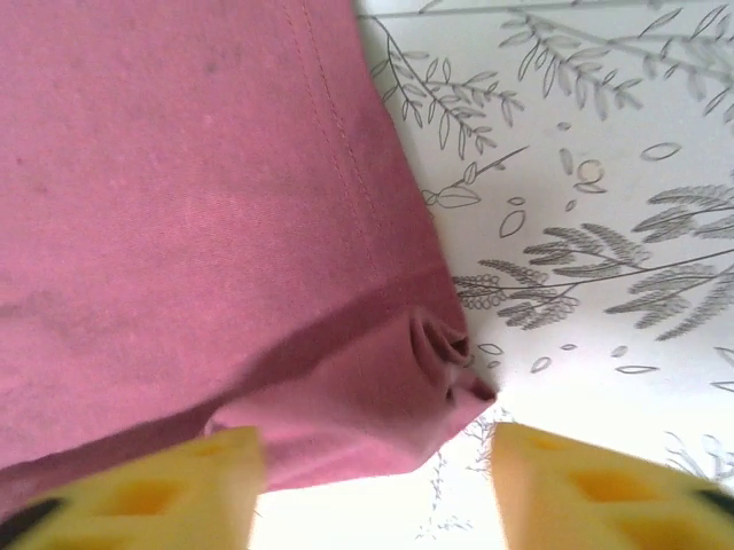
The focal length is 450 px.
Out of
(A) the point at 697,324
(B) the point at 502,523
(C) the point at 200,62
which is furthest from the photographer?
(C) the point at 200,62

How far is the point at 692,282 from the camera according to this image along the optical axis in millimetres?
112

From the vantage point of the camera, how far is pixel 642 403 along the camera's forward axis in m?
0.12

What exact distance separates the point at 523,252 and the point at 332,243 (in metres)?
0.06

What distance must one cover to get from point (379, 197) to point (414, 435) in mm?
67

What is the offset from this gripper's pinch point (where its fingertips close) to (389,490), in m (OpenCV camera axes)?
(0.005, 0.034, 0.050)

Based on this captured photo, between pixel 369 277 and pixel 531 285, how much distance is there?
0.151 feet

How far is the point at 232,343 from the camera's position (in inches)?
5.98

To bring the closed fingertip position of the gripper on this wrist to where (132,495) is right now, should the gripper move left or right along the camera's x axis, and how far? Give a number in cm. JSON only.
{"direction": "left", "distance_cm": 3.9}

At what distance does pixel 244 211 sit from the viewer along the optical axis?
5.69 inches

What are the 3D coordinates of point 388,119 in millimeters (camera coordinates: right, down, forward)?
(5, -46, 132)

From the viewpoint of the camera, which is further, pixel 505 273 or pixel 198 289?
pixel 198 289

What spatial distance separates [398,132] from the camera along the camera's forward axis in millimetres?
132

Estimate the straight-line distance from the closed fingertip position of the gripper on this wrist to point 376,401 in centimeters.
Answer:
2.6

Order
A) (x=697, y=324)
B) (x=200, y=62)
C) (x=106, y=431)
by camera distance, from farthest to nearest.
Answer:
1. (x=106, y=431)
2. (x=200, y=62)
3. (x=697, y=324)

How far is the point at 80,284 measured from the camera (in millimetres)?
169

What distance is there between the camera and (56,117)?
6.41 inches

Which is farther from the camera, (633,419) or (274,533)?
(274,533)

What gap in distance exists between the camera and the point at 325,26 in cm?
13.4

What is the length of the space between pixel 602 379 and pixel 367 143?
0.09m

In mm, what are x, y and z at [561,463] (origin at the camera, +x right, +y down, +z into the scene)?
(31, 31, 72)

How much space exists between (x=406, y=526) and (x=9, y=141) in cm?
20.1

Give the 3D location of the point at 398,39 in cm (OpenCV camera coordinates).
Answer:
(0.8, -6.8, 12.9)

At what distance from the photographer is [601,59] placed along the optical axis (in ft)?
0.37

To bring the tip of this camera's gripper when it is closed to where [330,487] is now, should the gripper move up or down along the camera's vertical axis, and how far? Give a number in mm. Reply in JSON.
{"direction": "down", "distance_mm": 36}

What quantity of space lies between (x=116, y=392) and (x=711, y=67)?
0.21 meters
